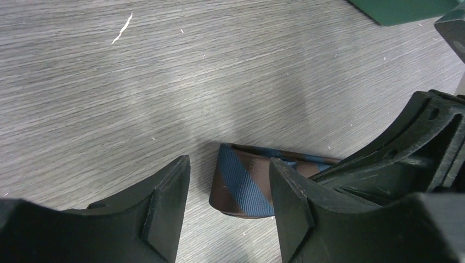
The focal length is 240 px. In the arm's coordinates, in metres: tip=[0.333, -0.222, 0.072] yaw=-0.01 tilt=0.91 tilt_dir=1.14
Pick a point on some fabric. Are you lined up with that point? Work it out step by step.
Fabric: at (241, 191)
Going straight down, the gripper lands at: (197, 150)
Gap right in the image ≈ 0.023 m
Gap up in the image ≈ -0.030 m
Image right, in the arm's axes = (cos(yaw), sin(yaw)) = (cos(-0.01), sin(-0.01)) = (1.000, -0.010)
Image up, in the arm's axes = (-sin(yaw), cos(yaw)) = (0.010, 1.000)
Move = gap right × image right + gap up × image up = 0.023 × (1.000, -0.010) + (-0.030) × (0.010, 1.000) = (0.023, -0.030) m
Goal = tip + move = (0.333, -0.222) + (0.023, -0.030) = (0.356, -0.252) m
Length of the move = √(0.023² + (-0.030)²) = 0.038 m
Lined up (within 0.02 m)? 0.038 ≥ 0.02, so no
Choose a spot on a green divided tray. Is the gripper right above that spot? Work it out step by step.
Green divided tray: at (392, 12)
Going straight down, the gripper lands at: (197, 150)
Gap right in the image ≈ 0.211 m
Gap up in the image ≈ 0.141 m
Image right, in the arm's axes = (cos(yaw), sin(yaw)) = (cos(-0.01), sin(-0.01)) = (1.000, -0.010)
Image up, in the arm's axes = (-sin(yaw), cos(yaw)) = (0.010, 1.000)
Move = gap right × image right + gap up × image up = 0.211 × (1.000, -0.010) + 0.141 × (0.010, 1.000) = (0.212, 0.139) m
Goal = tip + move = (0.333, -0.222) + (0.212, 0.139) = (0.545, -0.083) m
Length of the move = √(0.212² + 0.139²) = 0.254 m
Lined up (within 0.02 m)? 0.254 ≥ 0.02, so no
